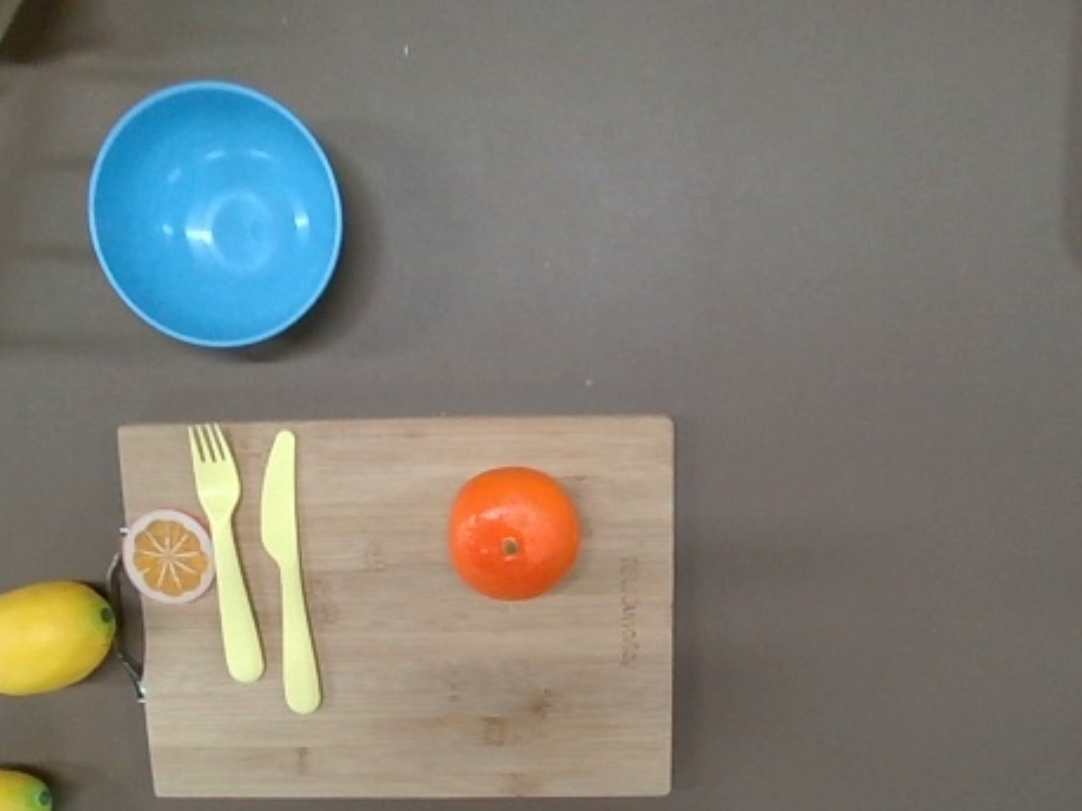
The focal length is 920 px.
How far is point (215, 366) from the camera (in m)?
0.55
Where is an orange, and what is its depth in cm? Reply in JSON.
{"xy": [512, 522], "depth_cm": 49.3}
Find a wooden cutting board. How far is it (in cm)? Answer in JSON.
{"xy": [460, 691], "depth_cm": 56.8}
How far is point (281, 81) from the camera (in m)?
0.52
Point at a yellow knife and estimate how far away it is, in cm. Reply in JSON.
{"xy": [276, 503], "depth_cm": 54.6}
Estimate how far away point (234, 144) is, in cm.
50.5
